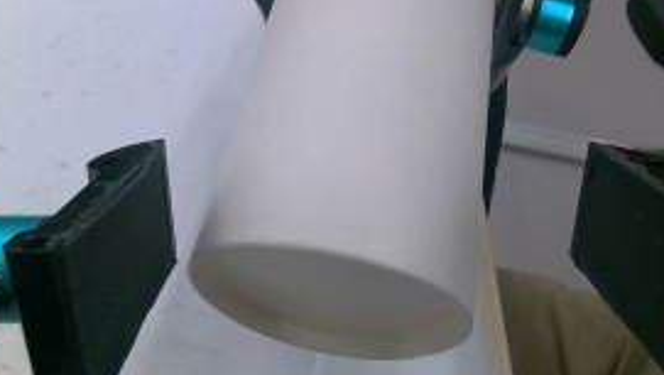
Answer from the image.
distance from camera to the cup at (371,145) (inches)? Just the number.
3.1
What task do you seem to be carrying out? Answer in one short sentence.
I seem to be about to grasp a white cup.
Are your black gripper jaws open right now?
Yes, they're open.
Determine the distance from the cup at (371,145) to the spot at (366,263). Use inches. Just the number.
0.7
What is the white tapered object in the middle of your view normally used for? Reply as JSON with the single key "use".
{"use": "holding drinks"}
